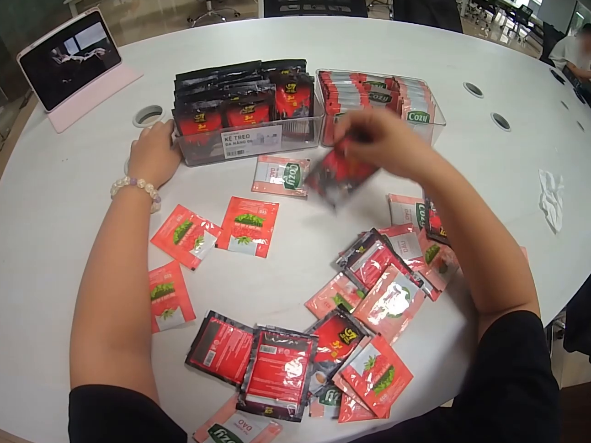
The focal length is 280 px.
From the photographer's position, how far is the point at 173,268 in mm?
305

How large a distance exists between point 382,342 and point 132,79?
69.0 centimetres

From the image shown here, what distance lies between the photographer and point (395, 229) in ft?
1.151

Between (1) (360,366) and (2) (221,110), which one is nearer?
(1) (360,366)

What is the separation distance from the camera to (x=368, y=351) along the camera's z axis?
270 mm

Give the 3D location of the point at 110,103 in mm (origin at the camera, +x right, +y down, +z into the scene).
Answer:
(-388, -255, 463)

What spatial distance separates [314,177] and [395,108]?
0.209 m

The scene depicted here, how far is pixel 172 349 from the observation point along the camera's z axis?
26.4cm

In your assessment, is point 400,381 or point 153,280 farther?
point 153,280

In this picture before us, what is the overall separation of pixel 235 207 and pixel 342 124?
6.75 inches

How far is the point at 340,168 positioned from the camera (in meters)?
0.336

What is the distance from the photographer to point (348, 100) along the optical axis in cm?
37.6

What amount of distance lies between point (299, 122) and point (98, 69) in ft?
1.786

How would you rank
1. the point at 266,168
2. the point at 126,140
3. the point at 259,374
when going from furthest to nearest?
1. the point at 126,140
2. the point at 266,168
3. the point at 259,374

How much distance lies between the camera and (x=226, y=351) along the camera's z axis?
26.7cm

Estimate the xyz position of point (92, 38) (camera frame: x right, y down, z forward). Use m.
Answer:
(-0.479, -0.454, 0.439)

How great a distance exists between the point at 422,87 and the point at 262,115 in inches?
11.44

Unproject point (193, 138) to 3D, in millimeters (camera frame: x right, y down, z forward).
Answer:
(-136, -114, 350)

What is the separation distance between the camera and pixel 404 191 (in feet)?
1.299

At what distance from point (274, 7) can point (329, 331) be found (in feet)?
3.478

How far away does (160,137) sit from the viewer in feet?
1.166

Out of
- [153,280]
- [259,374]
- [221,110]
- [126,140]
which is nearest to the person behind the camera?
[259,374]

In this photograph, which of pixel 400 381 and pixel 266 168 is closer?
pixel 400 381
